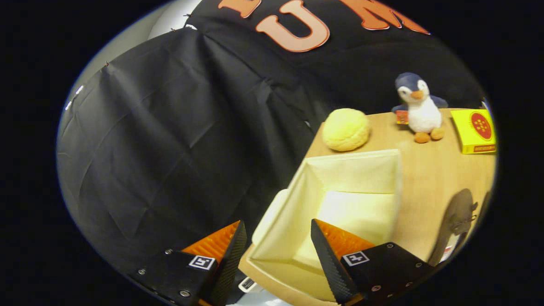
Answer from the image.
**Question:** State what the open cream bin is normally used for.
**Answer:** Storing or holding items

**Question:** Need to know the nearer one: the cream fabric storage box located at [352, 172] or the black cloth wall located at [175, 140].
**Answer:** cream fabric storage box

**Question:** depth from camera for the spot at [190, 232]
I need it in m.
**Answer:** 0.531

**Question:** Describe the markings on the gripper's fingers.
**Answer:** Each finger has a small square black-and-white marker on its dark part.

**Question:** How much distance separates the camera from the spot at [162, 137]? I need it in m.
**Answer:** 0.537

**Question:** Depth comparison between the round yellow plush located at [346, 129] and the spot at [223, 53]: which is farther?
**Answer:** spot at [223, 53]

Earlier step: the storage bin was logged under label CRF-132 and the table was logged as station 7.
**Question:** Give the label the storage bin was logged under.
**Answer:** CRF-132

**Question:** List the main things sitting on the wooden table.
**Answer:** Penguin plush, round yellow object, cream bin, yellow item with red marking, dark object

